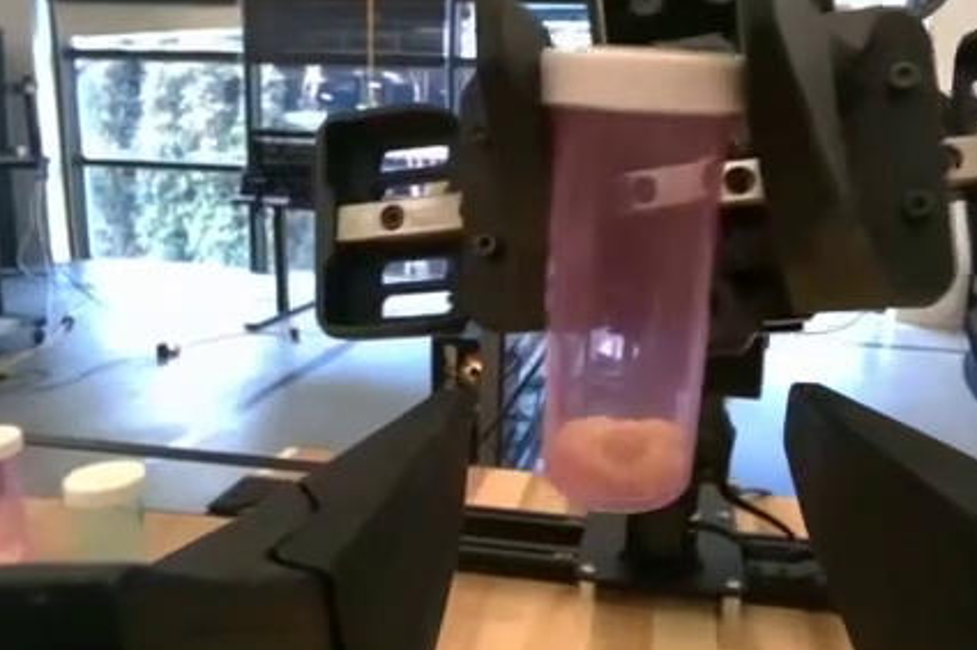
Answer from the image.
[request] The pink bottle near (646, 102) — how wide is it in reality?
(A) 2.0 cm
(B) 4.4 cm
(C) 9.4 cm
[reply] A
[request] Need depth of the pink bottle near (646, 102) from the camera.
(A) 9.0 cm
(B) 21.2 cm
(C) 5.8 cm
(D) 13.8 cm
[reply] A
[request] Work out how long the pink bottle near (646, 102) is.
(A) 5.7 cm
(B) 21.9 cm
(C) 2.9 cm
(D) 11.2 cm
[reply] A
